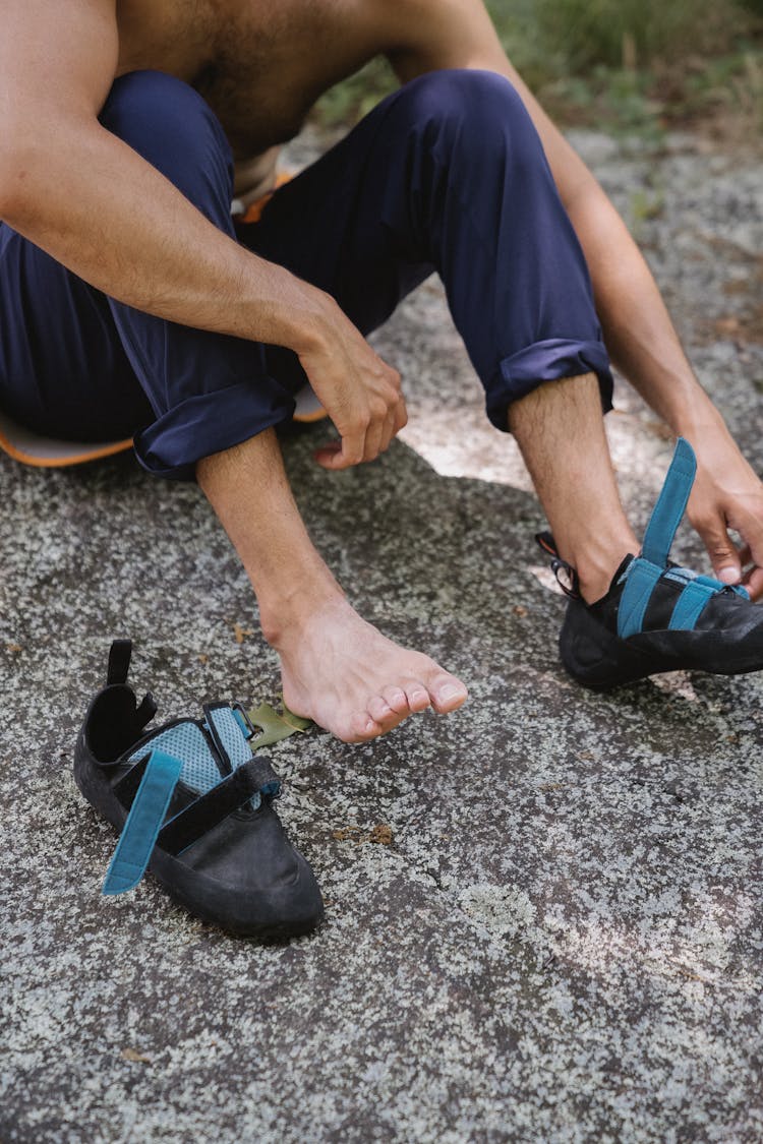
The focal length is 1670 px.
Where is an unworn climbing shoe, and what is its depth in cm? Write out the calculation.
Location: (193, 811)
Endpoints: (98, 695), (296, 932)
Size in the image = sqrt((296 - 98)**2 + (932 - 695)**2) = 309 px
True size ~ 23.5 cm
Distance from the camera = focal length * true size / size in the image = 1670 * 23.5 / 309 = 127.0 cm
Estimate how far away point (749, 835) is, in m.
1.354
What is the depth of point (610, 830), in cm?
135.7
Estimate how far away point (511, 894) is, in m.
1.304
